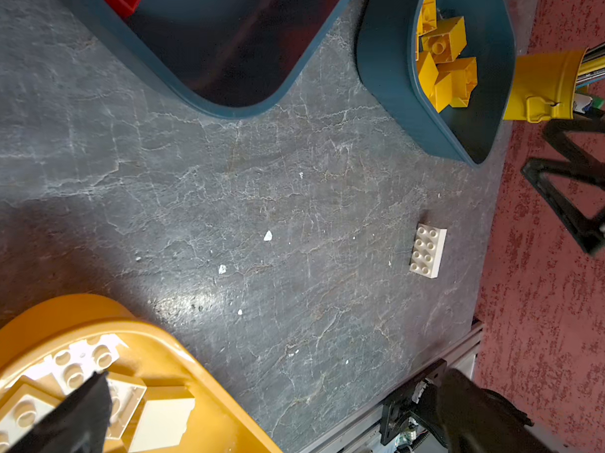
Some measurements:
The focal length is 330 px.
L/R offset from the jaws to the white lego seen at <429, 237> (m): right 0.21
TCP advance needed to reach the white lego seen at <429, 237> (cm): 32
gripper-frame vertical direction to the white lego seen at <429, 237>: down
